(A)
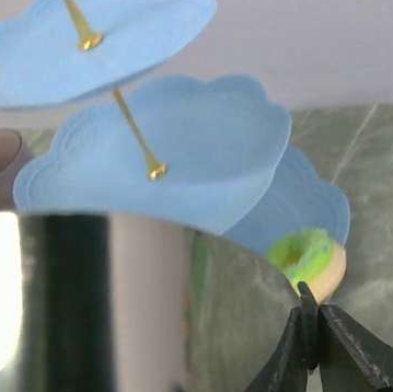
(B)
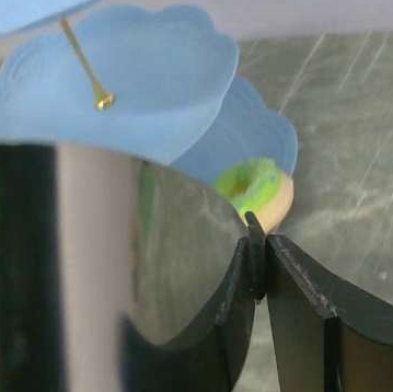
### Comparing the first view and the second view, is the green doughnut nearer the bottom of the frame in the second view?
No

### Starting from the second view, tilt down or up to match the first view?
Up

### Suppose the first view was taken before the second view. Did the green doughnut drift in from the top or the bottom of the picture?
The bottom

